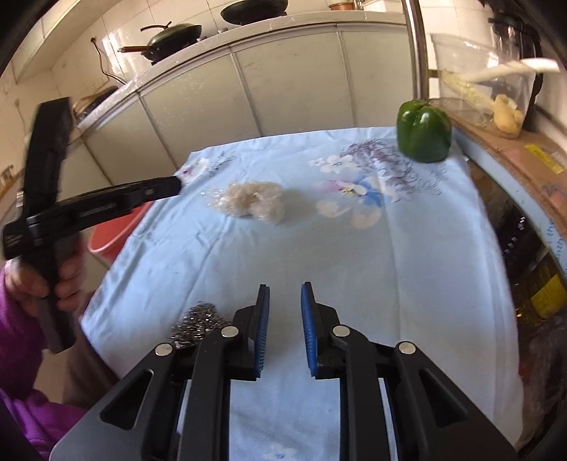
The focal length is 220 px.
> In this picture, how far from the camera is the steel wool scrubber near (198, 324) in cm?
16.9
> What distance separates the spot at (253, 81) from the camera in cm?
64.7
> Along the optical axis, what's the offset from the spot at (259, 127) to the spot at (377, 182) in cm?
-53.4
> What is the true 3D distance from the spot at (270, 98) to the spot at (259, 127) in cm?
12.8
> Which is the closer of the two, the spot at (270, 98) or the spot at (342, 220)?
spot at (342, 220)
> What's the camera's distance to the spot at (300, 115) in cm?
77.1
